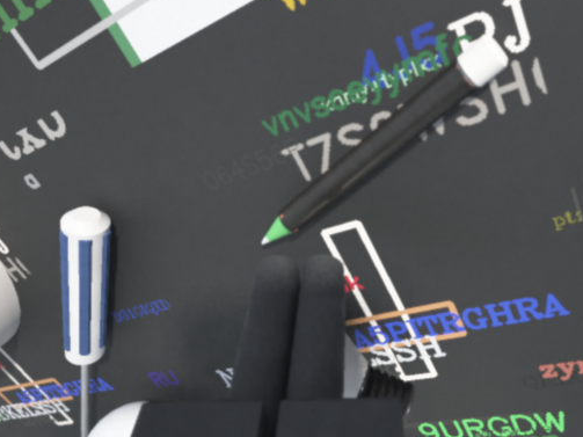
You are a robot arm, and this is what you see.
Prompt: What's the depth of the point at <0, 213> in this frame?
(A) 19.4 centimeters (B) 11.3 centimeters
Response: (A) 19.4 centimeters

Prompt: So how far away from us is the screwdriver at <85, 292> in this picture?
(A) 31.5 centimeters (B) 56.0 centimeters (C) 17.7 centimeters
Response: (C) 17.7 centimeters

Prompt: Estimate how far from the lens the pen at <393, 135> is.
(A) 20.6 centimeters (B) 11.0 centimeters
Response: (B) 11.0 centimeters

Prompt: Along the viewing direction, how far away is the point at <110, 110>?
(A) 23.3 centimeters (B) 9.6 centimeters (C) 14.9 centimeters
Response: (C) 14.9 centimeters

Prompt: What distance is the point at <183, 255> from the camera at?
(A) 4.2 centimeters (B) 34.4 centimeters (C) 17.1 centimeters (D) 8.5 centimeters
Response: (C) 17.1 centimeters

